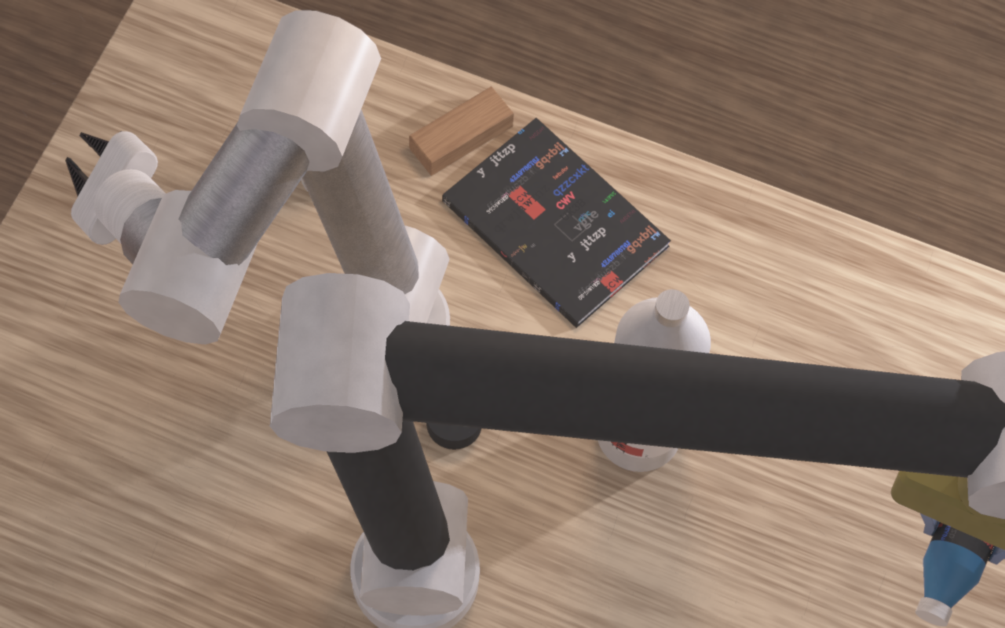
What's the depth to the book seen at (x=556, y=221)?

2.09 meters

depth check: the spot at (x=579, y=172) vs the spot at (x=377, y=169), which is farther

The spot at (x=579, y=172)

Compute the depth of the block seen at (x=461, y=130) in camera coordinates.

2.12 meters

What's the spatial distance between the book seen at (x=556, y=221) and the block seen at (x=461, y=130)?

0.15 meters

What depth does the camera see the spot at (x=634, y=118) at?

3.01 meters

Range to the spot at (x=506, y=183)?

2.11 meters

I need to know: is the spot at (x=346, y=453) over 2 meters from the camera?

Nope

